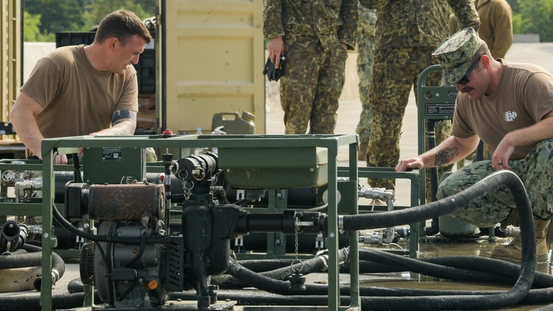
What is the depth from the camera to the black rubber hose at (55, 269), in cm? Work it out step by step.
Edge pixels: (60, 257), (36, 290)
Actual span across the view ≈ 18.5 cm
Apparent span = √((60 − 36)² + (290 − 257)²) = 41 px
Focal length ≈ 1750 px
Distance = focal length × actual span ÷ apparent span = 1750 × 18.5 ÷ 41 = 789.6 cm
